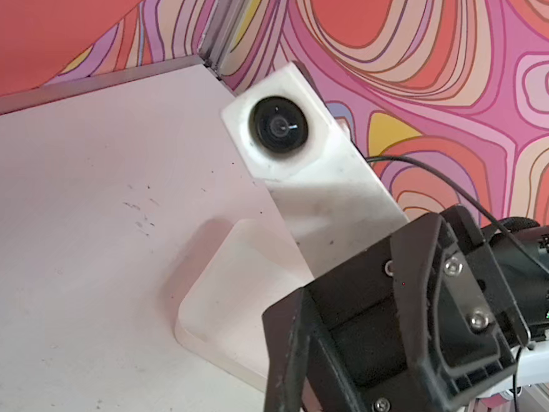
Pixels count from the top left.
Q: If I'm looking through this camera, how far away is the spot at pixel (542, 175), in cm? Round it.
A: It's about 60 cm away.
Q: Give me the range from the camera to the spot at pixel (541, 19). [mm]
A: The spot at pixel (541, 19) sits about 541 mm away.
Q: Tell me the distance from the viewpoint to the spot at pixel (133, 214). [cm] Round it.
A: The depth is 58 cm.
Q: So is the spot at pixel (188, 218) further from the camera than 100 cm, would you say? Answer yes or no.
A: No
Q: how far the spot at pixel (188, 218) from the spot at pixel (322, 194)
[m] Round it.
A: 0.45 m
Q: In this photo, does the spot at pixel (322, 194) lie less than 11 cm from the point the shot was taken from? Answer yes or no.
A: No
